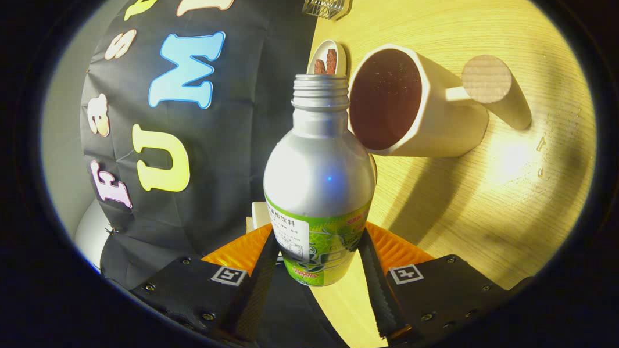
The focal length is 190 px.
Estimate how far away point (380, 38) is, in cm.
26.0
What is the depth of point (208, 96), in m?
0.574
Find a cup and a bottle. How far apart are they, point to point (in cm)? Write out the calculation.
Cup: pixel (395, 117), depth ≈ 15.2 cm
Bottle: pixel (320, 176), depth ≈ 8.4 cm
Offset in the image plane ≈ 7.9 cm
Depth offset = 15.2 − 8.4 = 6.8 cm
Distance = √(offset in the image plane² + depth offset²) = √(7.9² + 6.8²) = 10.4 cm
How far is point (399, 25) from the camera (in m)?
0.215
